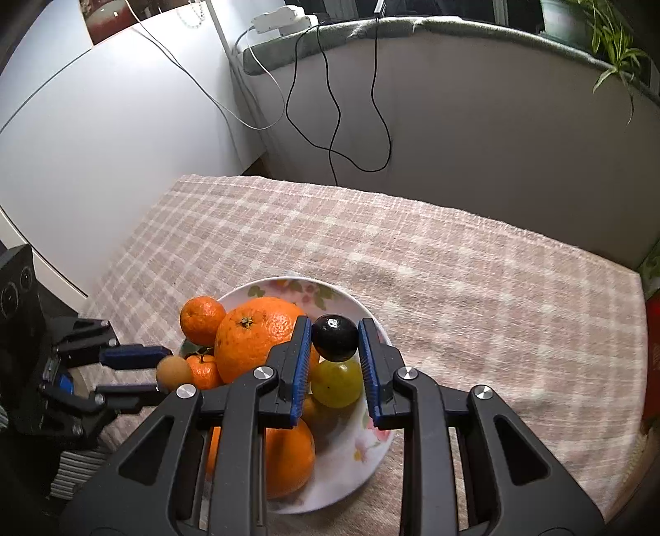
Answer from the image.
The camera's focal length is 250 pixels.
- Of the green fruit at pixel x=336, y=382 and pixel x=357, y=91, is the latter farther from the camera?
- Yes.
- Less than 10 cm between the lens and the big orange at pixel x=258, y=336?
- No.
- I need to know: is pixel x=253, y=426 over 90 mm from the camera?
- No.
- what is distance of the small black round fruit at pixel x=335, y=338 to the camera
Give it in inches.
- About 4.5 in.
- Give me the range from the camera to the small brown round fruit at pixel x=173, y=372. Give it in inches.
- About 4.8 in.
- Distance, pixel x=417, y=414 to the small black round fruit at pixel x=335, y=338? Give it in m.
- About 0.060 m.
